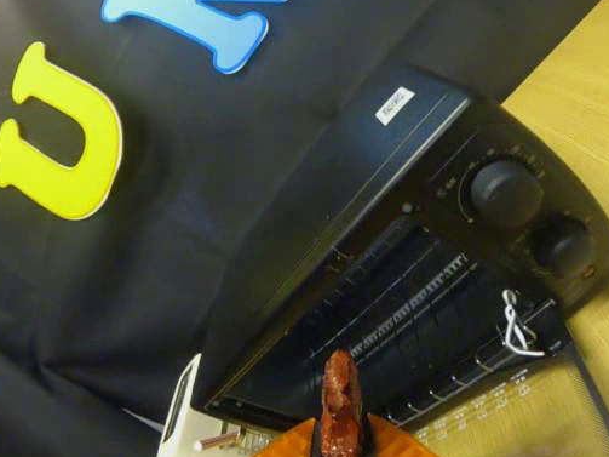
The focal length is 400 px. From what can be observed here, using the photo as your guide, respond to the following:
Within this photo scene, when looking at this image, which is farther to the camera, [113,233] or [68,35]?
[113,233]

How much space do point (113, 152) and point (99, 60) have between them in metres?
0.171

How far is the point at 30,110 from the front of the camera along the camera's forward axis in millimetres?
526

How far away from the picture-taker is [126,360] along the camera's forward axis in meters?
0.814

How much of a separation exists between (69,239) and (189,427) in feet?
1.518

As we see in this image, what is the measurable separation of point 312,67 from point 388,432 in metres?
0.480

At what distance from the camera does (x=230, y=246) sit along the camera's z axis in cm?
63.3

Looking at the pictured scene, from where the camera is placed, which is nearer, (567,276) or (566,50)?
(567,276)

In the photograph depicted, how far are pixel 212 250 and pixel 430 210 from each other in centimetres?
51.1

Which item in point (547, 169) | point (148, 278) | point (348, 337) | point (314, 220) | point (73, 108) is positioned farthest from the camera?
point (148, 278)

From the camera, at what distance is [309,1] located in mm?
424

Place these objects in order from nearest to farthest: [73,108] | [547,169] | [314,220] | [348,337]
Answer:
[547,169] → [314,220] → [348,337] → [73,108]

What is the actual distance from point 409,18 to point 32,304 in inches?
38.57

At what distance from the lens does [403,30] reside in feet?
1.402

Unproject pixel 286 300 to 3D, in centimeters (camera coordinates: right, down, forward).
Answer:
(-1.1, 4.6, 21.7)

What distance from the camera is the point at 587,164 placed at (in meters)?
0.274

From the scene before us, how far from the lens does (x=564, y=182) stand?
0.169 m

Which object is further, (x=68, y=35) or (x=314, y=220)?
(x=68, y=35)

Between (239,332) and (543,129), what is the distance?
14.99 inches

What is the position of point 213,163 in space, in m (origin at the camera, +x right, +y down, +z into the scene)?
(-0.135, -0.111, 0.559)

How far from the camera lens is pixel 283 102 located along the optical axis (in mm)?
502

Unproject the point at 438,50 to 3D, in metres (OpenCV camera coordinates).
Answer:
(0.166, -0.264, 0.432)

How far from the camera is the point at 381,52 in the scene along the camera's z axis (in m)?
0.448
